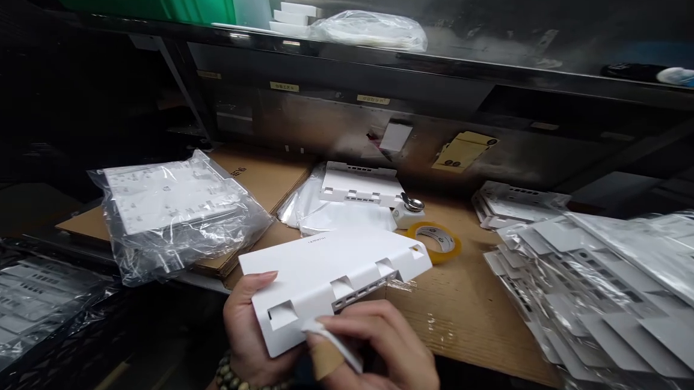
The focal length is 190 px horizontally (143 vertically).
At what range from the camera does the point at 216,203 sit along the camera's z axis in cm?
30.0

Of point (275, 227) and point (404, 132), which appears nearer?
point (275, 227)

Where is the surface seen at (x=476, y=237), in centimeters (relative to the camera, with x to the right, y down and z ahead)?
(33.4, 14.5, 50.3)

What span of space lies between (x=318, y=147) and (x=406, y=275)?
0.574 meters

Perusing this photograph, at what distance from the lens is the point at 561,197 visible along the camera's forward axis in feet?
1.871

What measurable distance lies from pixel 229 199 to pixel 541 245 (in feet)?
1.711

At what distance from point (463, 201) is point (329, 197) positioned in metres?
0.452

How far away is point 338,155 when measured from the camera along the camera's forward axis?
71.5 centimetres

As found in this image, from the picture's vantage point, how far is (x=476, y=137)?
48.4cm

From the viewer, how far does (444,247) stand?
1.434 feet

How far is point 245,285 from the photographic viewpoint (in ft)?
0.548

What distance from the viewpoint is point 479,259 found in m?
0.448

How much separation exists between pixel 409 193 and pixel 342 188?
0.943ft

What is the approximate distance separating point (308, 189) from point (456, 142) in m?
0.417

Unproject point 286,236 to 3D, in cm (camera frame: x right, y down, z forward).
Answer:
(-13.6, 12.3, 40.8)

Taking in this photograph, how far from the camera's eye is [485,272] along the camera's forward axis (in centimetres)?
42.2

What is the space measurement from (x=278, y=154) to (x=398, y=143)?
1.304ft

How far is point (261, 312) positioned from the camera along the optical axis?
152 millimetres

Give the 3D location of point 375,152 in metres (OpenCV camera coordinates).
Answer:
(0.080, -0.164, 0.560)
